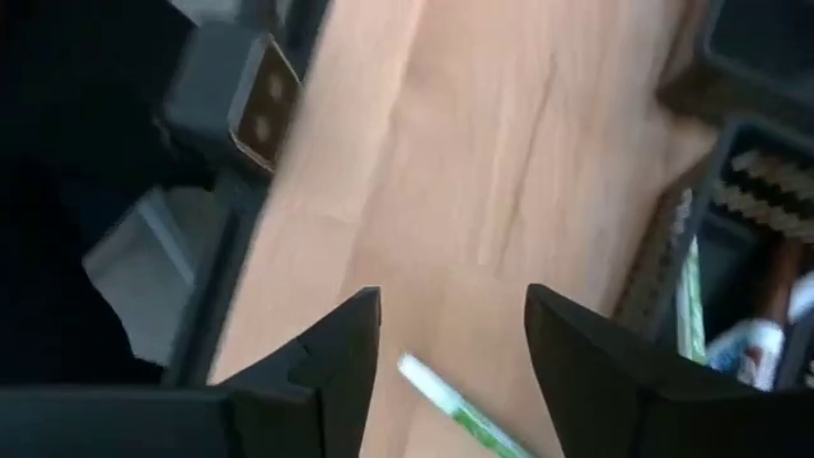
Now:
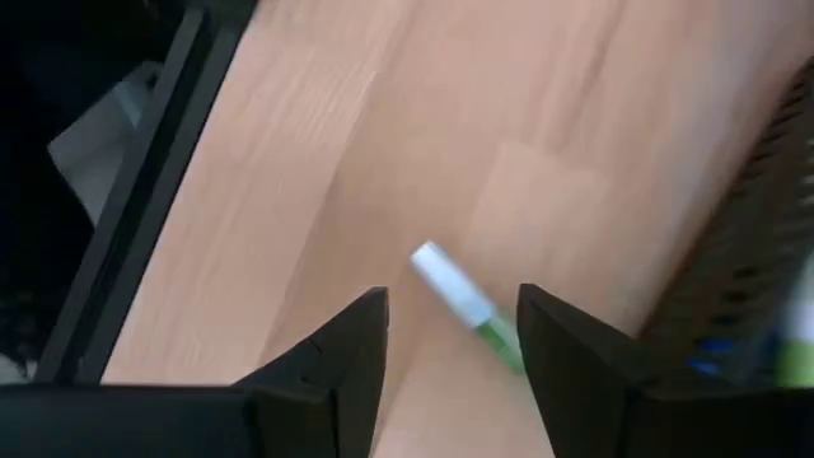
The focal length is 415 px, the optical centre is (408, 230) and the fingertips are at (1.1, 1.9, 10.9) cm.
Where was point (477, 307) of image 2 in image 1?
[449, 399]
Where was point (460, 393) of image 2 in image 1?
out of view
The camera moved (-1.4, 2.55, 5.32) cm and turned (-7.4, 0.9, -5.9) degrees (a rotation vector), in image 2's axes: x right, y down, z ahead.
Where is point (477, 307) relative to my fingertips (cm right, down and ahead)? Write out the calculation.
In image 1: (449, 399)
Lens distortion: small
Corrected for the turn = (449, 399) rotated by (7.4, -0.9, 5.9) degrees = (427, 342)
Parallax in x = 427 − 477 = -50 px
Pixels from centre = 427 − 408 = 19 px
Depth = (focal length × move right − pixels from centre × move ahead) ÷ parallax = (415 × (-1.4) − 19 × 5.32) ÷ (-50) = (-581 − 101.08) ÷ (-50) = -682.08 ÷ (-50) = 13.6 cm
Right of the camera = (x − centre x) × depth ÷ focal length = (477 − 408) × 13.6 ÷ 415 = 2.3 cm
Down from the camera = (y − centre y) × depth ÷ focal length = (307 − 230) × 13.6 ÷ 415 = 2.5 cm
From the fingertips = (right, down, depth) − fingertips = (2.3, 2.5, 13.6) − (1.1, 1.9, 10.9) = (1.2, 0.6, 2.7) cm
Would closing now pinch that exact spot? no
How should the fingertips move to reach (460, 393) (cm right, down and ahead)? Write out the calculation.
In image 1: out of view, so can't triangulate
Depth by eye ≈ 13.9 cm
Right of the camera = (x − centre x) × depth ÷ focal length = (460 − 408) × 13.9 ÷ 415 = 1.7 cm
Down from the camera = (y − centre y) × depth ÷ focal length = (393 − 230) × 13.9 ÷ 415 = 5.5 cm
From the fingertips = (right, down, depth) − fingertips = (1.7, 5.5, 13.9) − (1.1, 1.9, 10.9) = (0.6, 3.6, 3.0) cm
Would closing now pinch that exact spot? no
